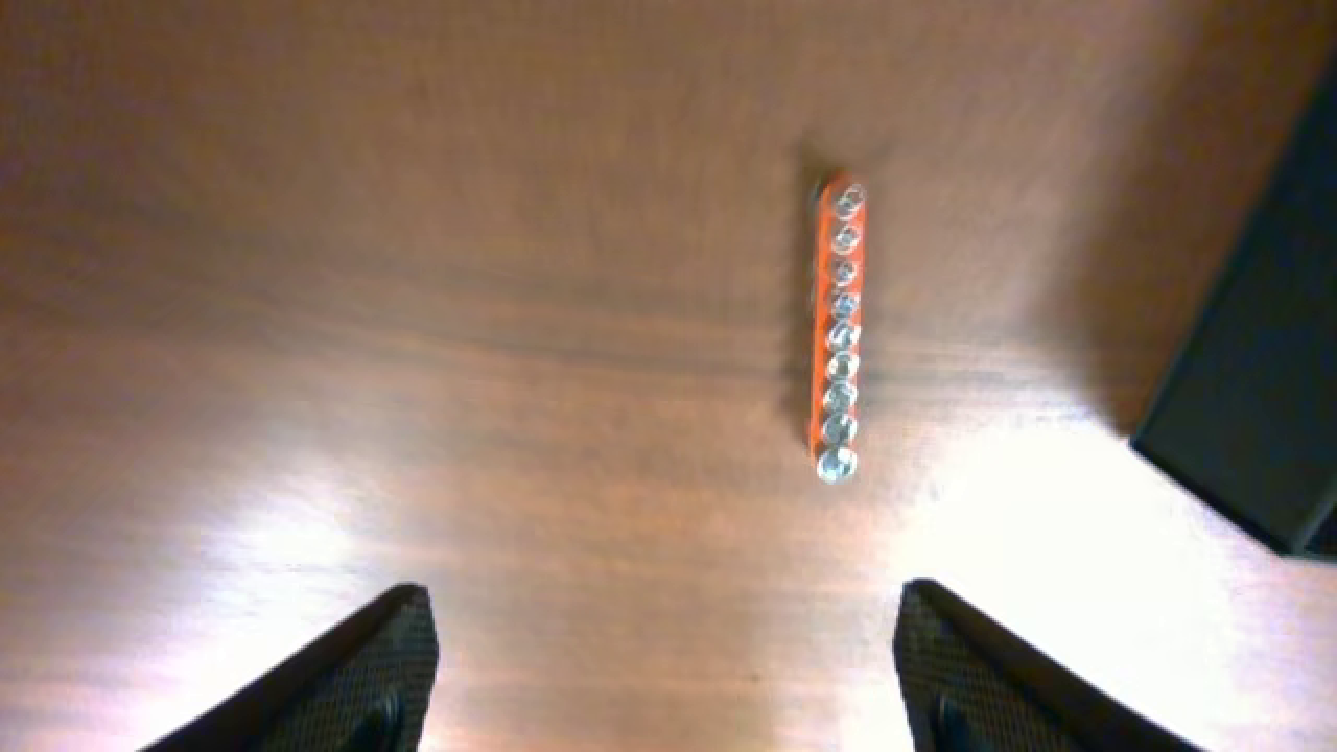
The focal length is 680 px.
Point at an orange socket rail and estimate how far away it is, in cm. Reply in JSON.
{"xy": [842, 197], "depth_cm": 24.8}
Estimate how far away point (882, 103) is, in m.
0.249
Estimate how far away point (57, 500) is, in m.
0.303
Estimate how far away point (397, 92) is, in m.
0.244
